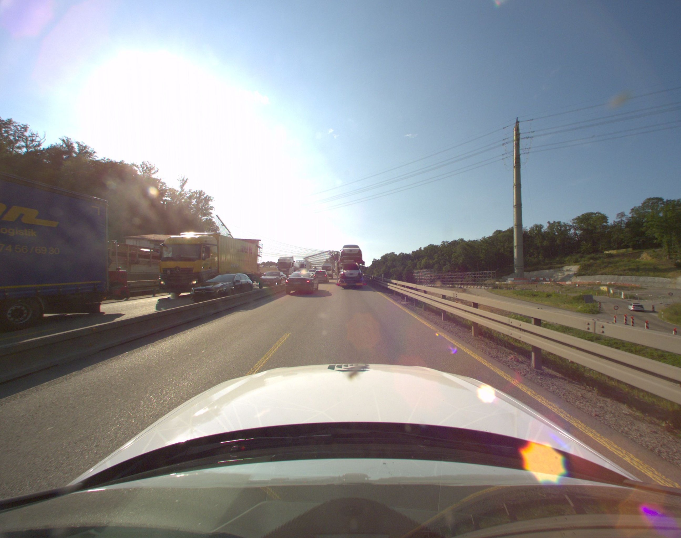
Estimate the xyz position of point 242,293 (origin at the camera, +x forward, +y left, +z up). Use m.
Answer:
(11.77, 4.77, -1.20)

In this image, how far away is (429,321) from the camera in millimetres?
7437

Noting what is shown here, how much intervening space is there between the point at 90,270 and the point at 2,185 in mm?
3061

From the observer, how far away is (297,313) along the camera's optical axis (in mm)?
9083

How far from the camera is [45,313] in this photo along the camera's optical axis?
7.36m

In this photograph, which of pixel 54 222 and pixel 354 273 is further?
pixel 354 273

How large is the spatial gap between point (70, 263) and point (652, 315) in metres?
73.0

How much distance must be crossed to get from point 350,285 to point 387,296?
688cm

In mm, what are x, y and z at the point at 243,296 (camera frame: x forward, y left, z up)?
(11943, 4763, -1326)

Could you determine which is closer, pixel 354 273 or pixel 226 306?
pixel 226 306

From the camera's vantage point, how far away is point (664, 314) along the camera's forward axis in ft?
137

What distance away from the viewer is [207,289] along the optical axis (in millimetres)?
12032

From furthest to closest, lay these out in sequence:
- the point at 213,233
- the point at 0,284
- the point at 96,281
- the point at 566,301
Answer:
the point at 566,301, the point at 213,233, the point at 96,281, the point at 0,284

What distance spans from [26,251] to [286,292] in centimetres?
1116

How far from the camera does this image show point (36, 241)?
7.10 meters

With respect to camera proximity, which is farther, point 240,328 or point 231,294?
point 231,294

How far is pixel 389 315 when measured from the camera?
8.51 meters

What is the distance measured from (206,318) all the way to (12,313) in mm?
4514

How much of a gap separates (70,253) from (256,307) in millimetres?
5971

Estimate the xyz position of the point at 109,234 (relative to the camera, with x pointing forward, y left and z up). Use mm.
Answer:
(9271, 8583, 1187)

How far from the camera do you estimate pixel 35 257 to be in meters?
7.06

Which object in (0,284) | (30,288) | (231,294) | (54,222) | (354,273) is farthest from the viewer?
(354,273)

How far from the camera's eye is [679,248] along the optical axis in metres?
41.5
